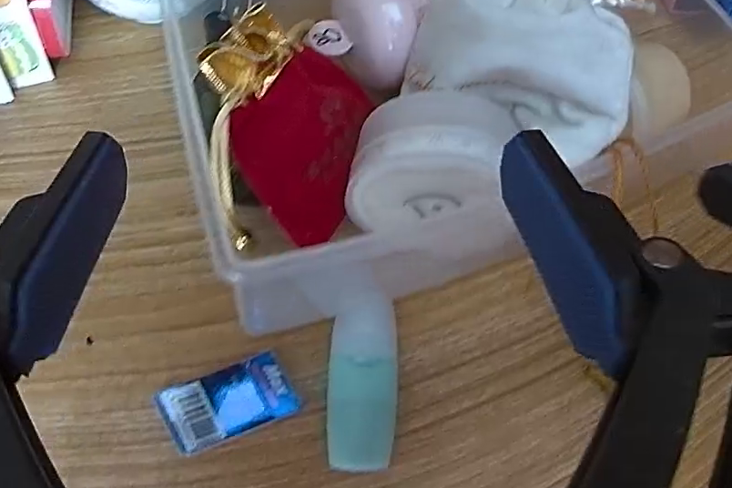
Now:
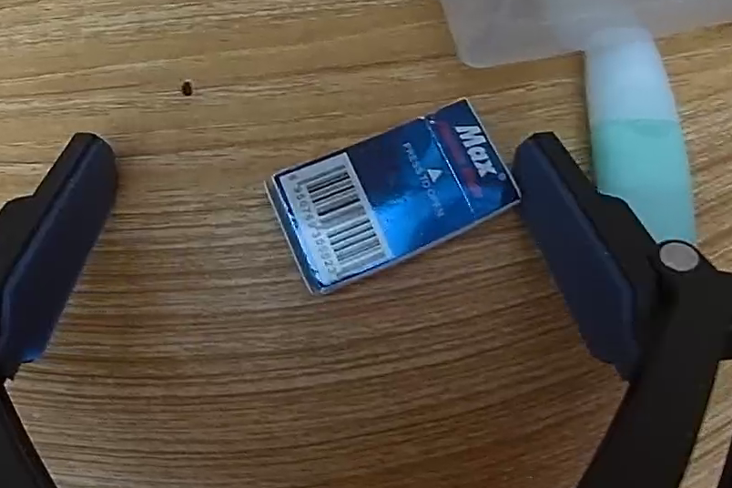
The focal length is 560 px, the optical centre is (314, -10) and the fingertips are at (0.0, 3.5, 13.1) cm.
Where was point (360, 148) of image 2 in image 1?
[206, 379]
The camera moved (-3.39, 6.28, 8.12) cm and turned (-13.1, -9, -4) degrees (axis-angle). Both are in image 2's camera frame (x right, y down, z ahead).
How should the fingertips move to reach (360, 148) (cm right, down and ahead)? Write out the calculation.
Match in image 1: (206, 379)
Lens distortion: too large to triangulate
Depth by eye: about 11.4 cm
Right of the camera = (x - centre x) * depth / focal length = (360 - 314) * 11.4 / 560 = 0.9 cm
Down from the camera = (y - centre y) * depth / focal length = (148 - (-10)) * 11.4 / 560 = 3.2 cm
Offset = (right, down, depth) - fingertips = (0.9, 3.2, 11.4) - (0.0, 3.5, 13.1) = (0.9, -0.3, -1.7) cm
Between the fingers? yes
